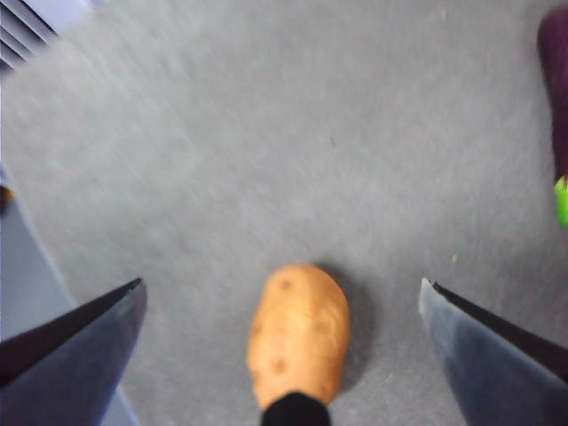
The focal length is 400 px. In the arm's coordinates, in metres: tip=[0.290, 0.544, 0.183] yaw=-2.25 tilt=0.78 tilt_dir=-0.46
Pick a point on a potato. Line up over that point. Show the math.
Potato: pixel (299, 335)
Spot straight below the gripper: (327, 324)
Error right in the image ≈ -0.016 m
Error up in the image ≈ -0.006 m
Image right, in the arm's axes = (cos(yaw), sin(yaw)) = (cos(-2.25), sin(-2.25)) = (-0.628, -0.778)
Image up, in the arm's axes = (-sin(yaw), cos(yaw)) = (0.778, -0.628)
Move = error right · image right + error up · image up = -0.016 · (-0.628, -0.778) + (-0.006) · (0.778, -0.628) = (0.005, 0.016) m
New position = tip + move = (0.290, 0.544) + (0.005, 0.016) = (0.295, 0.560) m
Length of the move = √(0.005² + 0.016²) = 0.017 m
Lined up before moving (within 0.02 m)? 0.017 < 0.02, so yes
